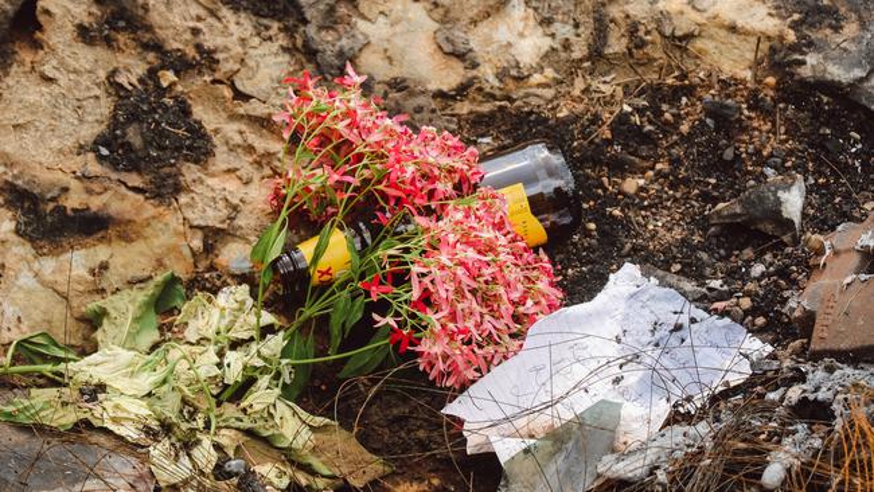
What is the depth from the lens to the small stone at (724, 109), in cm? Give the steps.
Edges: (702, 108), (741, 111)
True span across the view: about 12.3 cm
Apparent span = sqrt((741 - 702)^2 + (111 - 108)^2) = 39 px
Focal length: about 1050 px
Depth = focal length * true span / apparent span = 1050 * 12.3 / 39 = 331.2 cm
